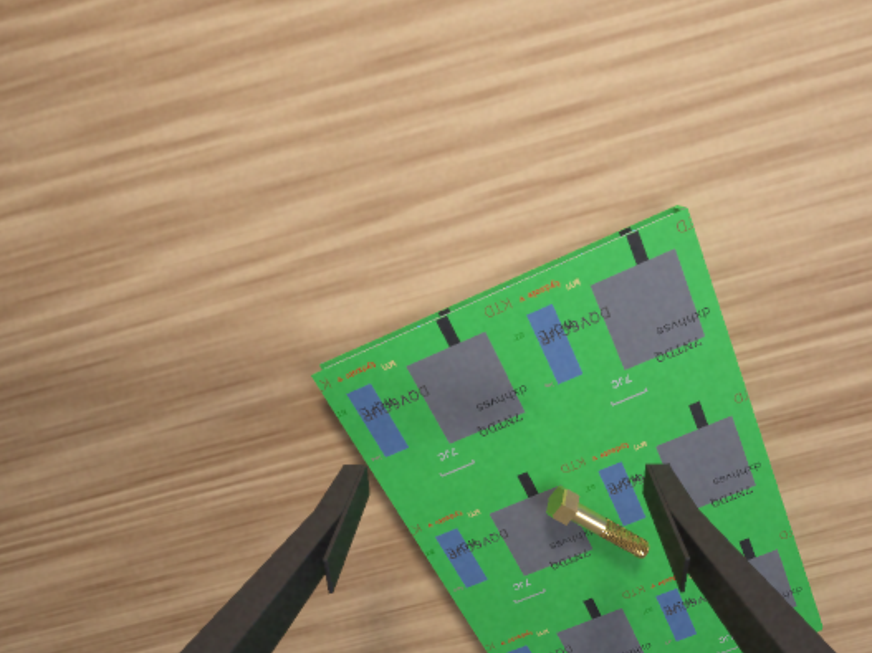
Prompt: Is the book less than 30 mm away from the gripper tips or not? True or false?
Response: false

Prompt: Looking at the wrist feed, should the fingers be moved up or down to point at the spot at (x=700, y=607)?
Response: Go down.

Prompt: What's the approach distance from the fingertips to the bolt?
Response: That'd be 35 mm.

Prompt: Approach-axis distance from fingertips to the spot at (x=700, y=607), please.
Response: That'd be 45 mm.

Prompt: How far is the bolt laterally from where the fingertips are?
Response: For the bolt: 36 mm to the right.

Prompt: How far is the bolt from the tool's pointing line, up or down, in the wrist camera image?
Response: Go 50 mm down.

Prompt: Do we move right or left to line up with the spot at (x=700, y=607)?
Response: Right for the spot at (x=700, y=607).

